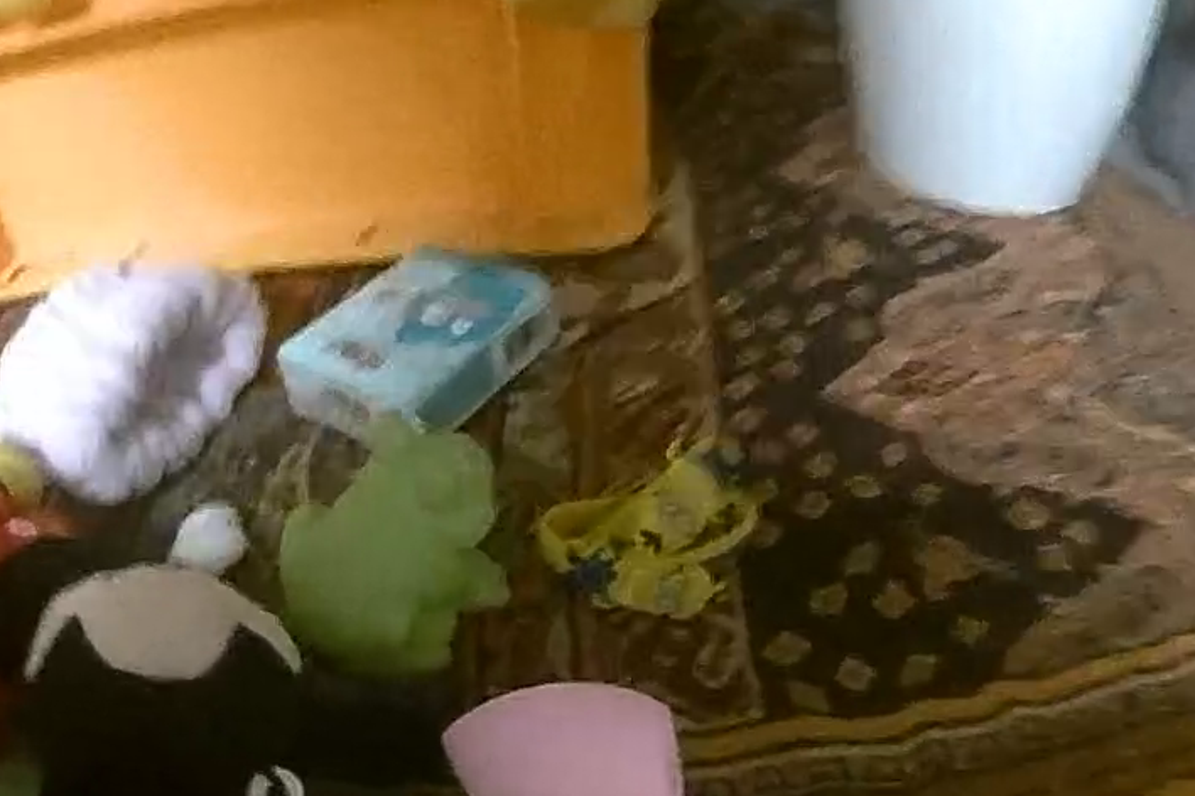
Sweeping a ruler's edge top-to-bottom across the picture, which object does it meet first, the pink sponge or the small yellow toy at (655, 545)?
the small yellow toy
To carry something from the pink sponge over to the white potted plant, which direction in the camera image does the arm travel, left or right?
right
If the photo were cut vertically halfway between the white potted plant and the pink sponge, would the pink sponge be on the right or left piece?
left
Tap the green toy at (402, 545) on its left side, camera view. Does the green toy at (402, 545) end up closer or farther, relative to the small yellow toy at (655, 545)?
closer
To bring the camera into contact with one of the white potted plant or the pink sponge, which needs more travel?
the white potted plant
